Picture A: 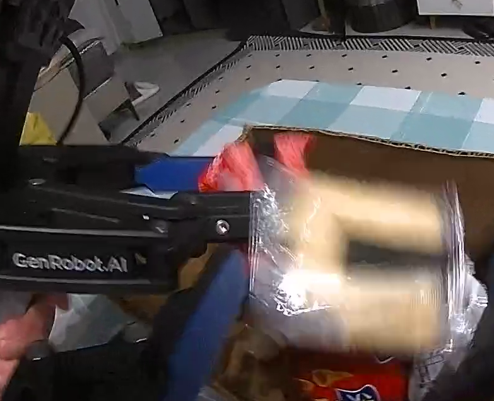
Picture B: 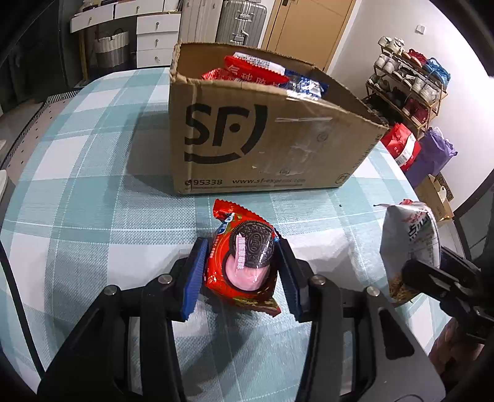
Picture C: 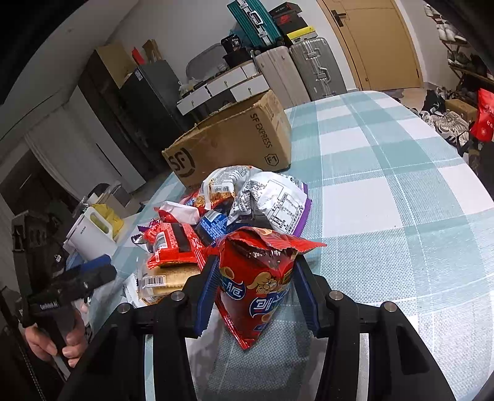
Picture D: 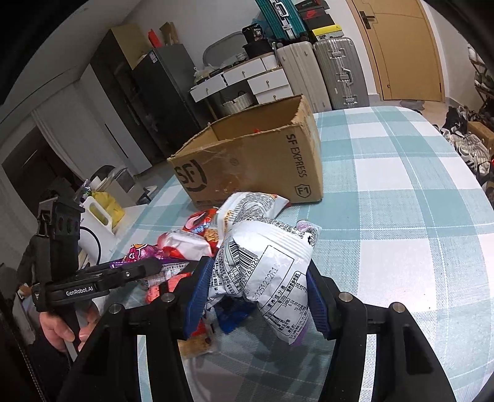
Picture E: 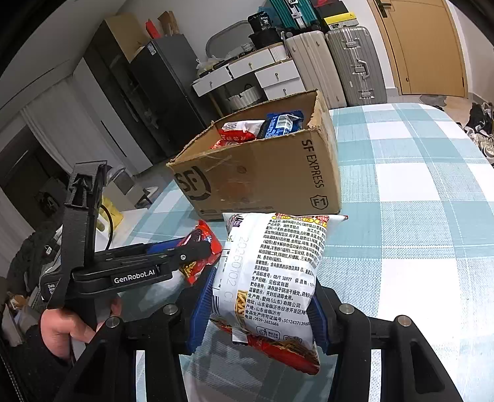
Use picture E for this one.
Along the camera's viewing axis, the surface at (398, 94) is 140.1 centimeters out.
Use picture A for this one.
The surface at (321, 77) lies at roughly 146.3 centimeters from the camera.
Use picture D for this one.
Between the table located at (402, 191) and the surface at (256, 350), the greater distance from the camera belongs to the table located at (402, 191).
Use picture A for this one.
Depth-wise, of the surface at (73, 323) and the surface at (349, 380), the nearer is the surface at (349, 380).
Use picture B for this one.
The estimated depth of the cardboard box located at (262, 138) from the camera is 12.6 centimeters.
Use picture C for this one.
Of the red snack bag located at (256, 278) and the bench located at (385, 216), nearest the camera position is the red snack bag.
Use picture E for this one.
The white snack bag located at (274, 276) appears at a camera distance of 8.2 centimeters.
